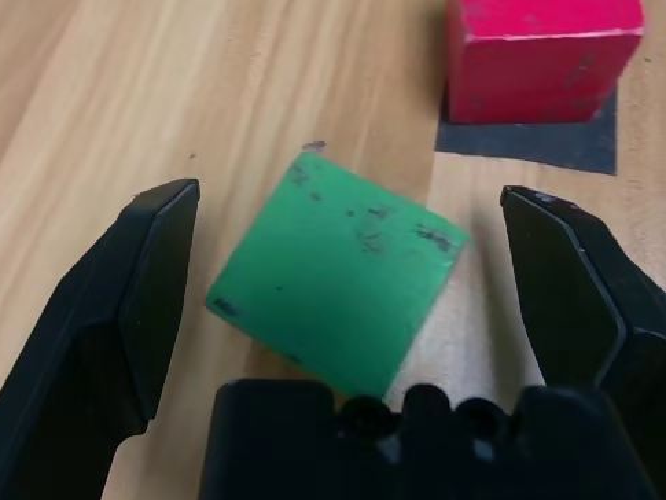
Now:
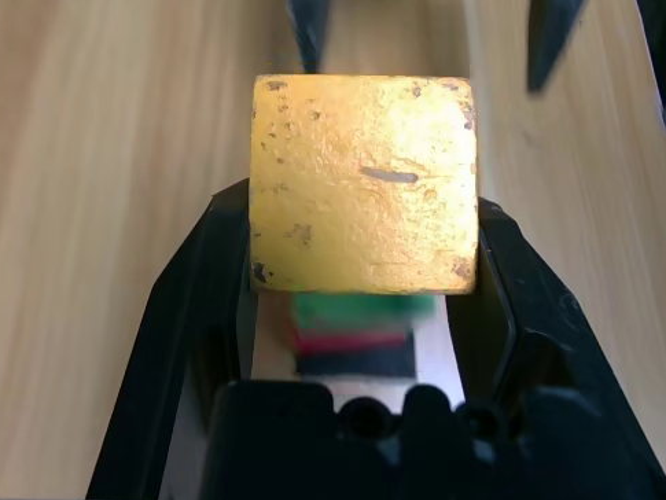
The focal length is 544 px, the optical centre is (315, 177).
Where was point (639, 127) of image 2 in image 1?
out of view
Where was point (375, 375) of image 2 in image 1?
[550, 164]
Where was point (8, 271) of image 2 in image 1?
[101, 12]
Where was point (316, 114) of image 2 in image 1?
moved
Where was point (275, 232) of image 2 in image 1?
moved
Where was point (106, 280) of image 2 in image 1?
[206, 29]
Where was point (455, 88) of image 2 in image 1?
moved
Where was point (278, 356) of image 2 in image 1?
[410, 129]
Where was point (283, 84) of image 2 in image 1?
moved
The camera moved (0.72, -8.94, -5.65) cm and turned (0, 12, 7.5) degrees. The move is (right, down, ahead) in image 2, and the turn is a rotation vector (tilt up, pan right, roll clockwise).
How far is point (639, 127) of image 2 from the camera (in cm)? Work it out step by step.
Same point in image 1: out of view, so can't triangulate
Depth by eye ≈ 26.6 cm
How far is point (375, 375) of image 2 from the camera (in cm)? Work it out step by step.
Same point in image 1: (550, 164)
Lens distortion: small
Corrected for the turn = (550, 164) rotated by (0, -12, -7.5) degrees = (421, 143)
Shift in y = 143 − 375 = -232 px
Pixels from centre = 143 − 177 = -34 px
Depth = (focal length × move down − pixels from centre × move ahead) / shift = (544 × (-8.94) − (-34) × (-5.65)) / (-232) = (-4863.36 − 192.1) / (-232) = -5055.46 / (-232) = 21.8 cm
